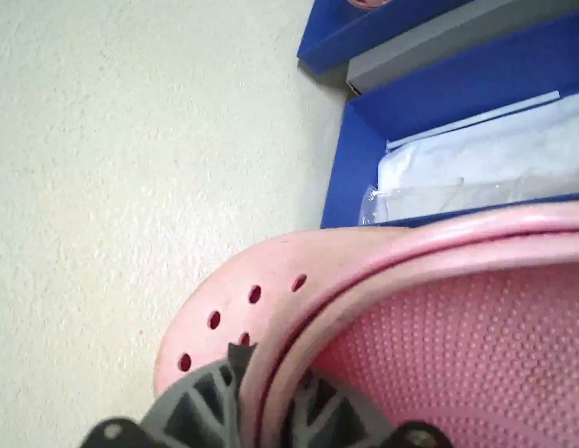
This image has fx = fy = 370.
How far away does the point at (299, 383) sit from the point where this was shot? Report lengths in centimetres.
9.5 centimeters
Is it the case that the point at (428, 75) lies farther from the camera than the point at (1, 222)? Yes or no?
Yes
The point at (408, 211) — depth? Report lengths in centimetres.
38.8 centimeters
